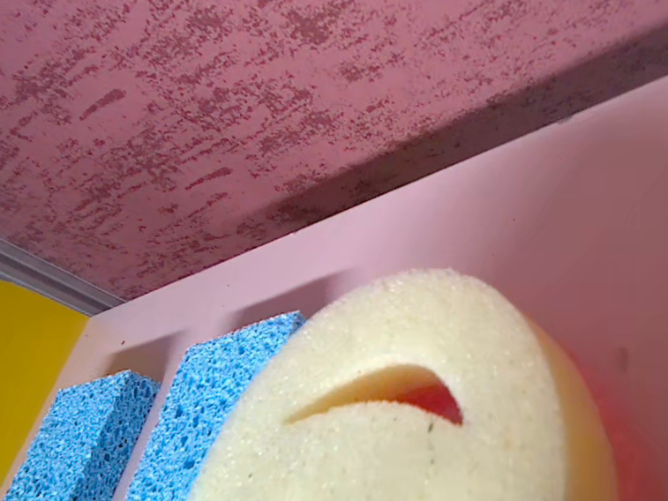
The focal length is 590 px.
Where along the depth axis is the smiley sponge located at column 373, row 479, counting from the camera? About 0.113m from the camera.
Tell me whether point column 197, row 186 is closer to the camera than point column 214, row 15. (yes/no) No
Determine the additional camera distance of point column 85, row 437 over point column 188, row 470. It's 0.078m deeper.
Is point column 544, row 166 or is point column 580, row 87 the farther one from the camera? I think point column 580, row 87.
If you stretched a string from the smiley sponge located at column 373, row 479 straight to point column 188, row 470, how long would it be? Around 0.139m, point to point.
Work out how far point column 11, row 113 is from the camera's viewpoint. 0.557m from the camera.
